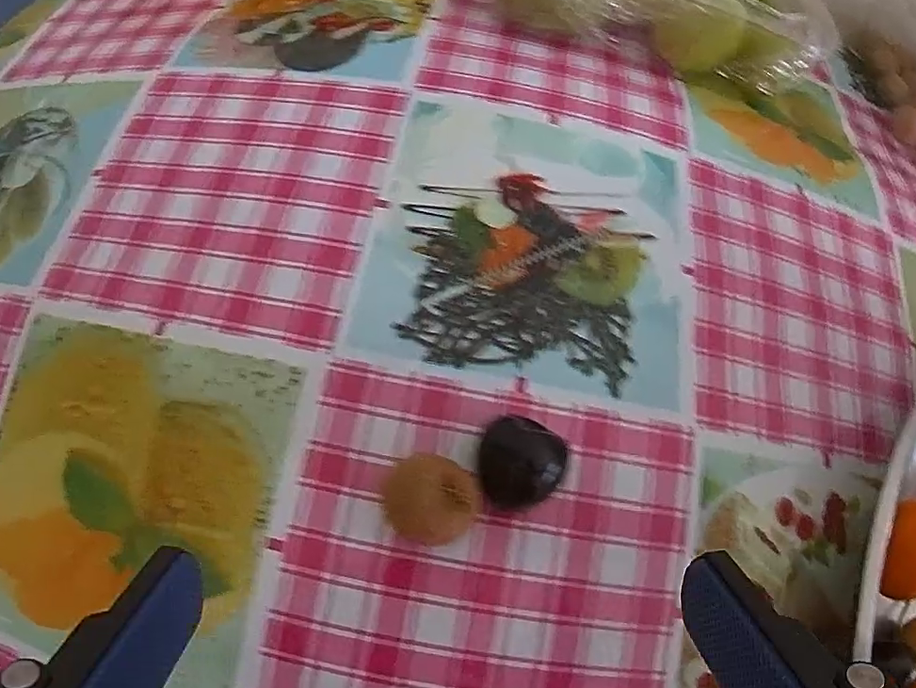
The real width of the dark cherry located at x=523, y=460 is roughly 2.4 centimeters.
